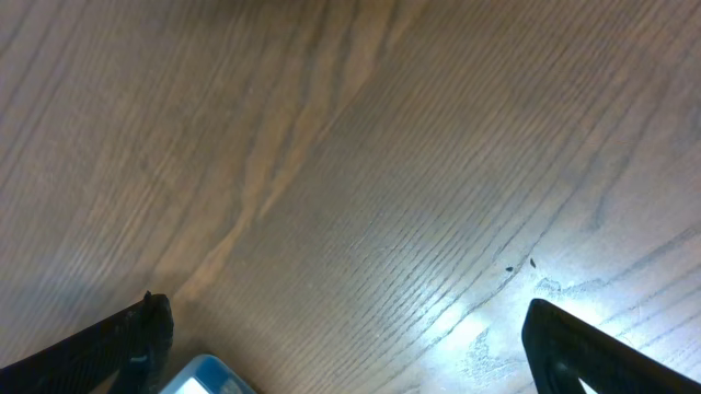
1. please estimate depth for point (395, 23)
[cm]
22.3 centimeters
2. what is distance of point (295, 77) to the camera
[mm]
243 millimeters
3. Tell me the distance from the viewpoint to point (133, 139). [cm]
27.6 centimeters
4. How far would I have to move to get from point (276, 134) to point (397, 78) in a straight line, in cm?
9.2 centimeters
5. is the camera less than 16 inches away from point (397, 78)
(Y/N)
Y
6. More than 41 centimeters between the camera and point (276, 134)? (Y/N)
N
